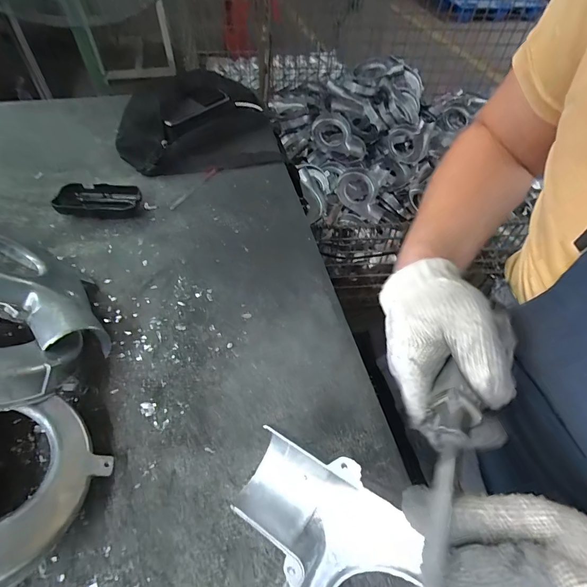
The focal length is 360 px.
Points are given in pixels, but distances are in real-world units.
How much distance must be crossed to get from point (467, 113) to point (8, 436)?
1721 mm

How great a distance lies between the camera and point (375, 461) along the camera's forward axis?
0.316 meters

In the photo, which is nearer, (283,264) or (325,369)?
(325,369)

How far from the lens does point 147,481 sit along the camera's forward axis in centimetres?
29.8

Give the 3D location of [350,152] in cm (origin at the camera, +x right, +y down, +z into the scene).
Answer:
(20.2, -49.5, 125.5)

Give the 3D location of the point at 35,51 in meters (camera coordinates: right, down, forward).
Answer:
(-1.364, -1.278, 1.890)

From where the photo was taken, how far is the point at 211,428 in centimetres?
32.7

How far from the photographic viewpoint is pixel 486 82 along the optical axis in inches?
59.70

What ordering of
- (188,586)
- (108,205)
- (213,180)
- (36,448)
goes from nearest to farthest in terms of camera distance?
(188,586), (36,448), (108,205), (213,180)

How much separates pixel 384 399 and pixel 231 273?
24.3 centimetres

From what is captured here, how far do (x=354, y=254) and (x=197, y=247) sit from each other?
0.633 metres

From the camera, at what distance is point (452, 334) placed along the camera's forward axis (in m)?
0.250

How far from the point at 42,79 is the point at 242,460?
8.935 ft

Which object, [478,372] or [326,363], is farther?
[326,363]

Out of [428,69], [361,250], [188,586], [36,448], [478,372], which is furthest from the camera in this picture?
[428,69]

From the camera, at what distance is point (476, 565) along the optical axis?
15.1cm

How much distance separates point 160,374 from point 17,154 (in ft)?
1.555

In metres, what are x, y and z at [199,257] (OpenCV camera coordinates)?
(-0.120, -0.046, 0.460)

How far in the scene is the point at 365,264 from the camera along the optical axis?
1.047m

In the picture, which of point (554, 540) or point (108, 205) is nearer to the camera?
point (554, 540)

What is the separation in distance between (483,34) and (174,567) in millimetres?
1870

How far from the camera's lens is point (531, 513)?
0.174 metres

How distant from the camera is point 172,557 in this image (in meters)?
0.267
